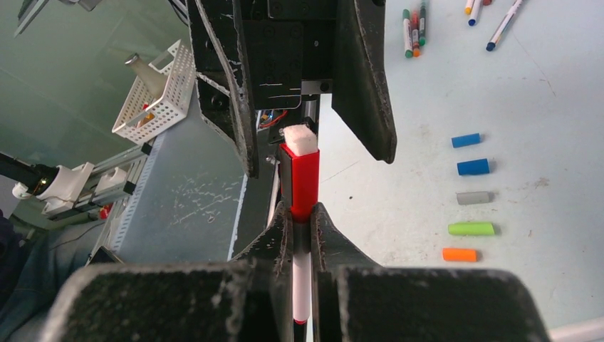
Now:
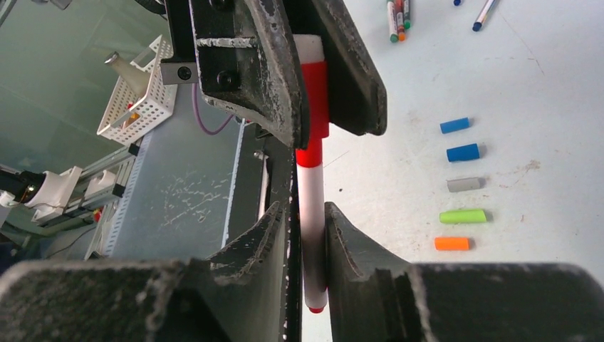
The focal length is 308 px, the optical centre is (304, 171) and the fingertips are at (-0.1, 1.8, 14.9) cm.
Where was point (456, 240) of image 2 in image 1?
[464, 251]
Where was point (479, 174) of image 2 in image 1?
[489, 189]
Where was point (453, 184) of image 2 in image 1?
[462, 197]
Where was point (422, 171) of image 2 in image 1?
[432, 183]
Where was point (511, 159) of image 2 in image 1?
[520, 175]
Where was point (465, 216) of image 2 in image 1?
[473, 228]
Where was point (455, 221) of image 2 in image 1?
[463, 233]
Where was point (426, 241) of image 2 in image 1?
[433, 251]
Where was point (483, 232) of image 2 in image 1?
[491, 245]
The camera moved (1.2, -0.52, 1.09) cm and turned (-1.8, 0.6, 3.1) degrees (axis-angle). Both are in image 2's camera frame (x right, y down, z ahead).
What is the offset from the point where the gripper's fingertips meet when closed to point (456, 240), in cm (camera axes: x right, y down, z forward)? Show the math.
In image 1: (464, 251)
Lens distortion: small
Corrected for the turn = (464, 251) rotated by (1.8, -0.6, -3.1) degrees = (463, 232)
Disparity in y = 232 - 240 = -8 px, too small to triangulate
Depth by eye: about 29.8 cm
Right of the camera: about 14.9 cm
Down from the camera: about 6.7 cm
Offset = (right, down, depth) - fingertips = (14.9, 6.7, 29.8) - (-0.1, 1.8, 14.9) = (15.0, 4.9, 14.9) cm
Between the fingers? no
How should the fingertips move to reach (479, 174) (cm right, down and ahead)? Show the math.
In image 1: (489, 189)
Lens distortion: small
Corrected for the turn = (489, 189) rotated by (1.8, -0.6, -3.1) degrees = (485, 169)
Disparity in x = 485 - 479 = 6 px, too small to triangulate
Depth by eye: about 32.2 cm
Right of the camera: about 18.5 cm
Down from the camera: about 0.4 cm
Offset = (right, down, depth) - fingertips = (18.5, 0.4, 32.2) - (-0.1, 1.8, 14.9) = (18.6, -1.4, 17.3) cm
Between the fingers? no
